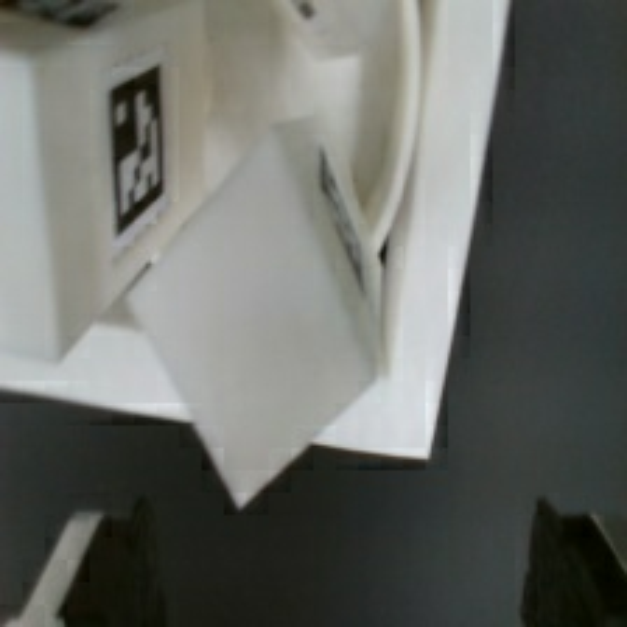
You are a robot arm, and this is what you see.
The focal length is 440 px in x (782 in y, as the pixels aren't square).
I'd like the distance from the camera to pixel (34, 351). Report lengths in cm. Roughly is fine.
9 centimeters, roughly.
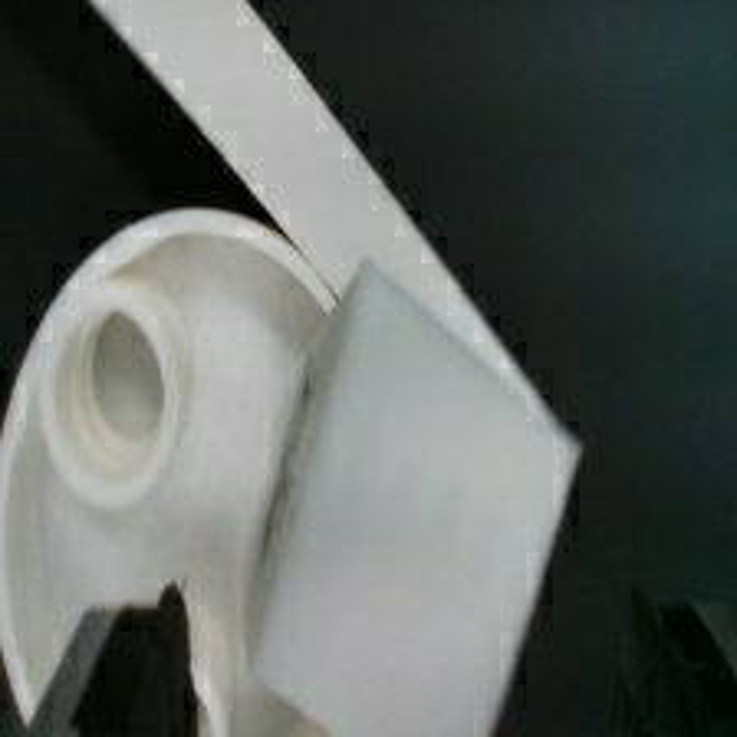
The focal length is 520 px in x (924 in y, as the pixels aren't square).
I'd like the distance from the camera to pixel (580, 399). Report lengths in cm. Roughly is fine.
18 centimeters, roughly.
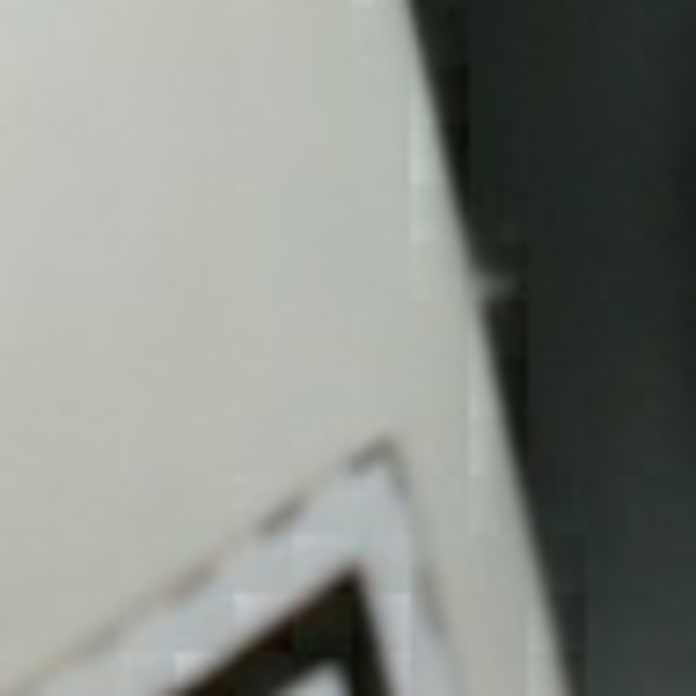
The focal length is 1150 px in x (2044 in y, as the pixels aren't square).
I'd like the distance from the camera to pixel (663, 289). Report lengths in cm. Roughly is fine.
9 centimeters, roughly.
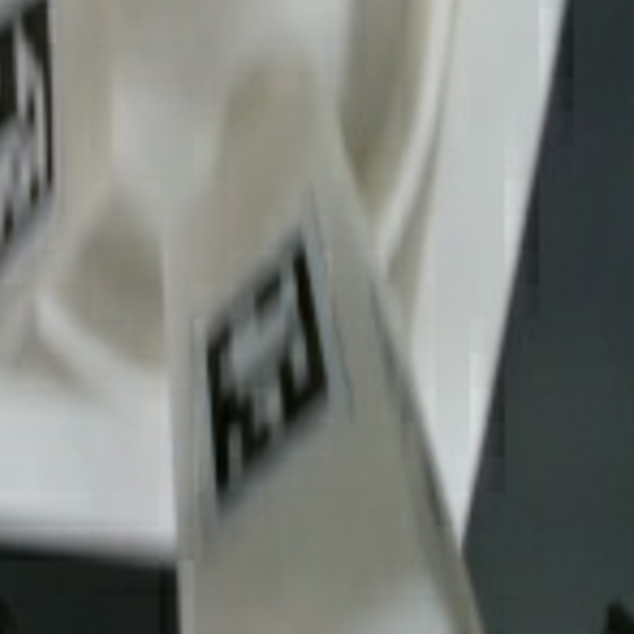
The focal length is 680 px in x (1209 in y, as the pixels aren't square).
I'd like the distance from the camera to pixel (32, 351). Report lengths in cm. Roughly is fine.
15 centimeters, roughly.
